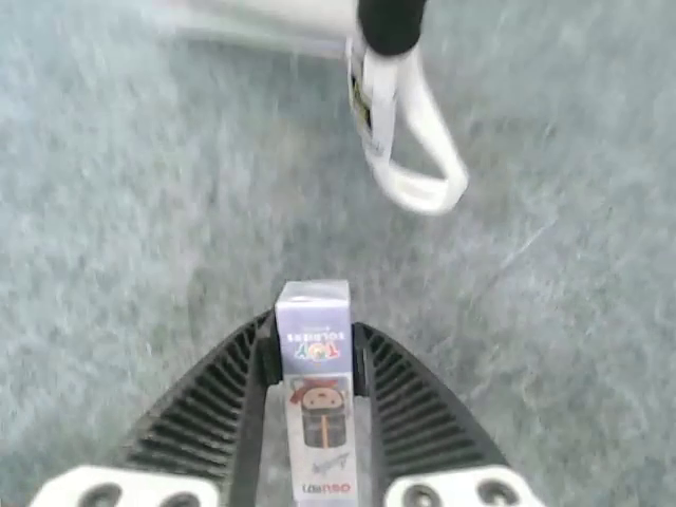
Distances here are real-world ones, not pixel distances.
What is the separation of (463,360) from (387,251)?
0.069 metres

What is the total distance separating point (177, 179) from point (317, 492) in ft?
0.638

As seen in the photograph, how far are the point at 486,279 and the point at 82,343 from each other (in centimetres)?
21.4

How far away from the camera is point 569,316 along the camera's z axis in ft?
0.821

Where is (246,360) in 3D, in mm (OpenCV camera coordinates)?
(-23, 24, 108)

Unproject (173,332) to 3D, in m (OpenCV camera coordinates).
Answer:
(-0.092, 0.041, 0.250)

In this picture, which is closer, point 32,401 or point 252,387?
point 252,387

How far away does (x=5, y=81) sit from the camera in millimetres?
282

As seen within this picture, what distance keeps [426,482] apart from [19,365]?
246mm

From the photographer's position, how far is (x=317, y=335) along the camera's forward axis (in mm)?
116

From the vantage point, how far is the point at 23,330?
0.247 m

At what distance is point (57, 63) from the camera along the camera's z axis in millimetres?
286

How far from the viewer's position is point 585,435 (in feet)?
0.778

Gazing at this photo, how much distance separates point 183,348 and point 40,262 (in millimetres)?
90

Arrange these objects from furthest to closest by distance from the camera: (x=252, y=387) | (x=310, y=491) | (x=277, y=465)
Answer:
(x=277, y=465)
(x=310, y=491)
(x=252, y=387)

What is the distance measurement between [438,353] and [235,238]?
0.412ft

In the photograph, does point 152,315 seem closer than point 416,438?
No

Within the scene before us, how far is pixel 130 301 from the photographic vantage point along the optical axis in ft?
0.830

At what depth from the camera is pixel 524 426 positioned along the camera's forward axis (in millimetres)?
238

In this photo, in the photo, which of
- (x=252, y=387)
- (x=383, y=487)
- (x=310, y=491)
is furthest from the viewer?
(x=310, y=491)

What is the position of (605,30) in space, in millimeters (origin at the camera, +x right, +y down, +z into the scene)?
(158, -138, 294)

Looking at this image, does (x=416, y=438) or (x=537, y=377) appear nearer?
(x=416, y=438)

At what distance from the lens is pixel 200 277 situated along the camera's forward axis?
257 millimetres
